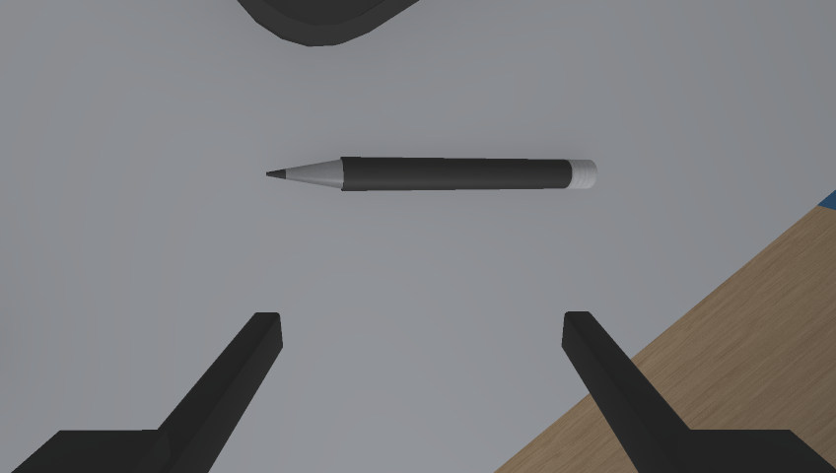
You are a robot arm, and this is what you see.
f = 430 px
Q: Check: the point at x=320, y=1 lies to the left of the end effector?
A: Yes
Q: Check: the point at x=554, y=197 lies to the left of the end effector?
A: No
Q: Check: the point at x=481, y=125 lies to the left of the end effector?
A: No
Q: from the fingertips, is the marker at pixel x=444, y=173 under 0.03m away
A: No
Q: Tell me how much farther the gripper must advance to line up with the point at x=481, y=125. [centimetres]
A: For the fingertips to be even with the point at x=481, y=125, the arm must advance 5.1cm.
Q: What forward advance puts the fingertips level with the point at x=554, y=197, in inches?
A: Along where the gripper points, the separation between its tips and the point at x=554, y=197 is 2.6in.
